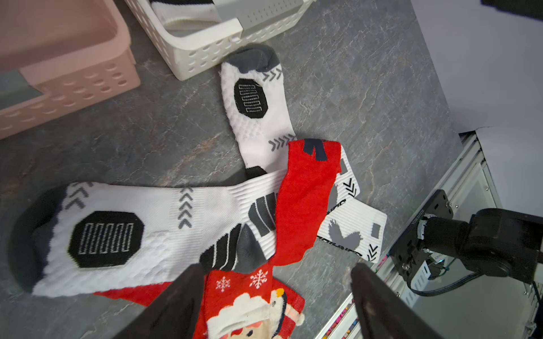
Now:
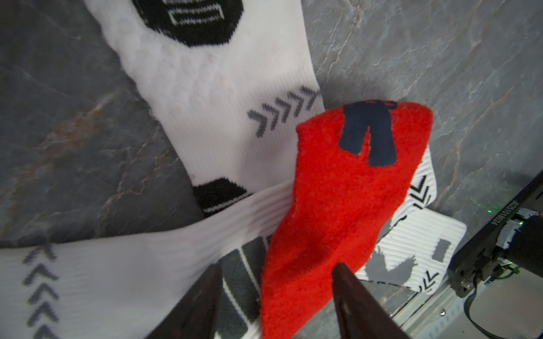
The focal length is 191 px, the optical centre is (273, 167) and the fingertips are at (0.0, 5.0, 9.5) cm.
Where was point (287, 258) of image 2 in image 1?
[285, 196]
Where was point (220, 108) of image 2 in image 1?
[259, 139]
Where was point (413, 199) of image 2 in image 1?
[348, 190]
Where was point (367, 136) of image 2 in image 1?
[314, 148]
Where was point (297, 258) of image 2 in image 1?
[289, 196]
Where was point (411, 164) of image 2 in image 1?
[334, 162]
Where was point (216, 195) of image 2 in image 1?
[255, 172]
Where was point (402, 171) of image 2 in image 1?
[331, 165]
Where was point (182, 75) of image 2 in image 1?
[248, 127]
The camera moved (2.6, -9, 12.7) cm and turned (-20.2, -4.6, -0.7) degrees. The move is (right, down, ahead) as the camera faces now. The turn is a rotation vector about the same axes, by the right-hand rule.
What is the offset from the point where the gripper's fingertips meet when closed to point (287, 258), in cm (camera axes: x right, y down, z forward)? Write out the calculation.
In image 1: (285, 196)
Lens distortion: small
With the camera's turn undone = (285, 196) rotated by (20.2, 4.6, 0.7) degrees = (301, 128)
Shift in y = 128 - 258 = -130 px
Pixels from centre = 128 - 167 = -39 px
Depth = (focal length * move down - pixels from centre * move ahead) / shift = (191 * (-9) - (-39) * 12.7) / (-130) = (-1719 - (-495.3)) / (-130) = -1223.7 / (-130) = 9.4 cm
Right of the camera ≈ 0.7 cm
Down from the camera ≈ 4.2 cm
From the fingertips = (right, down, depth) - fingertips = (0.7, 4.2, 9.4) - (0.0, 5.0, 9.5) = (0.7, -0.8, -0.1) cm
Would closing now pinch that exact spot? yes
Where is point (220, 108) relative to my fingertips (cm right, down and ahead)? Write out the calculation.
In image 1: (259, 139)
Lens distortion: small
With the camera's turn undone = (259, 139) rotated by (20.2, 4.6, 0.7) degrees = (275, 63)
Shift in x = 275 - 220 = 55 px
Pixels from centre = 275 - 273 = 2 px
Depth = (focal length * move right - pixels from centre * move ahead) / shift = (191 * 2.6 - 2 * 12.7) / 55 = (496.6 - 25.4) / 55 = 471.2 / 55 = 8.6 cm
Right of the camera ≈ -2.4 cm
Down from the camera ≈ -2.5 cm
From the fingertips = (right, down, depth) - fingertips = (-2.4, -2.5, 8.6) - (0.0, 5.0, 9.5) = (-2.4, -7.5, -0.9) cm
Would closing now pinch that exact spot? no
